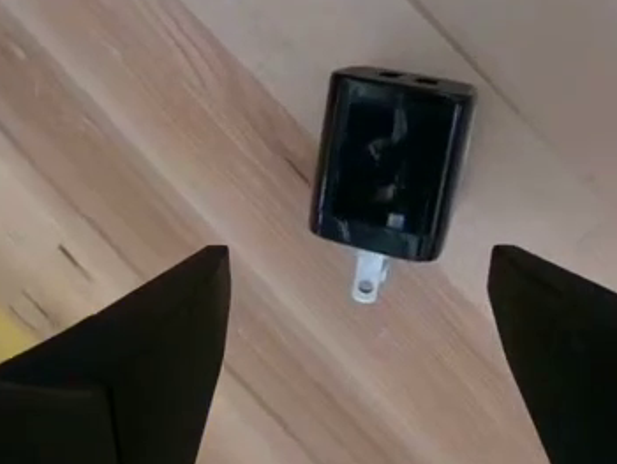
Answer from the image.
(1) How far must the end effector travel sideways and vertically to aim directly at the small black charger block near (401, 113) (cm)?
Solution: right: 0.8, up: 2.6
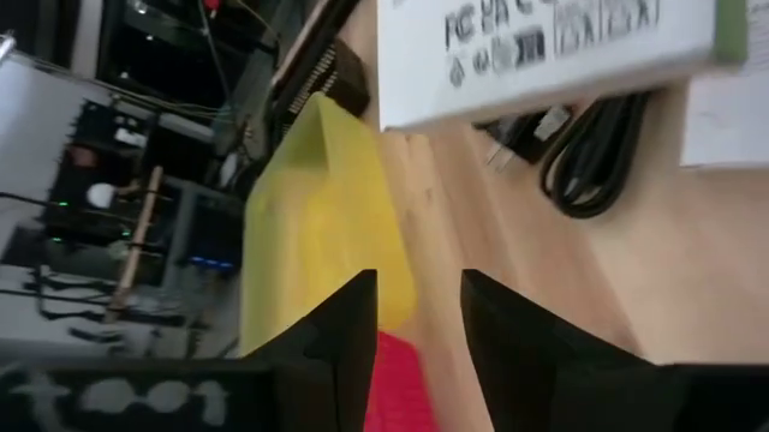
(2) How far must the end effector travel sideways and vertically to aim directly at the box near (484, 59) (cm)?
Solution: right: 1.2, up: 6.0
